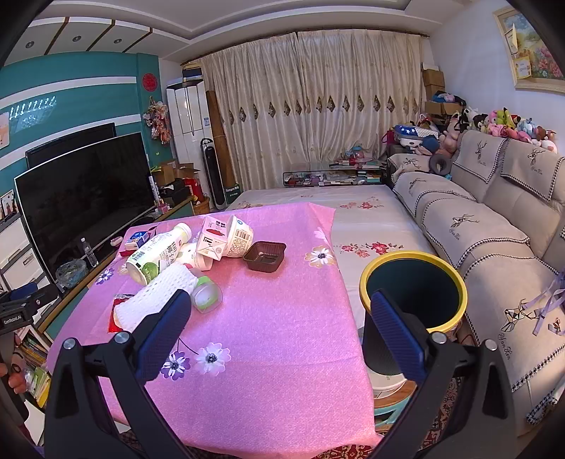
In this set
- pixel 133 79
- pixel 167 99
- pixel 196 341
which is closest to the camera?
pixel 196 341

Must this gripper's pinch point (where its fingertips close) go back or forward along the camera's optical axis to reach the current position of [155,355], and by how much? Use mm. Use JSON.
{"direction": "back", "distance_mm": 64}

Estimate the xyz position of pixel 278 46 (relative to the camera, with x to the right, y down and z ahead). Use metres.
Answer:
(-0.023, -2.505, 2.144)

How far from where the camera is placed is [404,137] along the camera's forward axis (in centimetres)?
191.2

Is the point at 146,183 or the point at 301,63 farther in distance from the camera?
the point at 301,63

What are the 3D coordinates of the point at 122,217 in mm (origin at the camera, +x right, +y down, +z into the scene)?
(-1534, -132, 1704)

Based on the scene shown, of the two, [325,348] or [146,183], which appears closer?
[325,348]

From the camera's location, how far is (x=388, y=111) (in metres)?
2.298

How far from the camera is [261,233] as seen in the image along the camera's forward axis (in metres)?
0.544

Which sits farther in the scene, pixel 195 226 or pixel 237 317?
pixel 195 226

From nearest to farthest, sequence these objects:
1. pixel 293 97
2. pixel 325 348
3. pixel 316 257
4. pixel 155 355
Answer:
pixel 155 355 < pixel 325 348 < pixel 316 257 < pixel 293 97

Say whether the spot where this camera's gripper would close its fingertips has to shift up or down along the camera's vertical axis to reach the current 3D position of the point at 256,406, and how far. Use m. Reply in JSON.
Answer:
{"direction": "down", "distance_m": 0.163}

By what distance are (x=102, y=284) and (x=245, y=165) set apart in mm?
2911

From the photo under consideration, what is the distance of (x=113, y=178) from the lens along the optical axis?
1.568 meters

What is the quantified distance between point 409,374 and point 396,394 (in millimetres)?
602

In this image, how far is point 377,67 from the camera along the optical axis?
2.013 metres

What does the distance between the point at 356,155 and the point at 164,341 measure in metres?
3.006

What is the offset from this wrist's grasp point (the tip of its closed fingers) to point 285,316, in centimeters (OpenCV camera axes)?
(0.7, 9.2, 17.9)

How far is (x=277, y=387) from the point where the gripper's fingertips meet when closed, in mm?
167

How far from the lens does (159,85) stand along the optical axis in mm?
2113

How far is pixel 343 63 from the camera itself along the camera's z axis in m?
2.117

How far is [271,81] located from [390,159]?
1882 mm

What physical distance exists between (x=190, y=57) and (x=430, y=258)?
375.9 centimetres

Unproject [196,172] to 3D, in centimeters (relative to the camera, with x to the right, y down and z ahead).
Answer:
(-105.8, -73.3, 251.7)

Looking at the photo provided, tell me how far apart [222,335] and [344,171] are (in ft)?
8.824

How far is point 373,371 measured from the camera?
0.437 metres

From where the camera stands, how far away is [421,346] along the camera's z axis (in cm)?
6.1
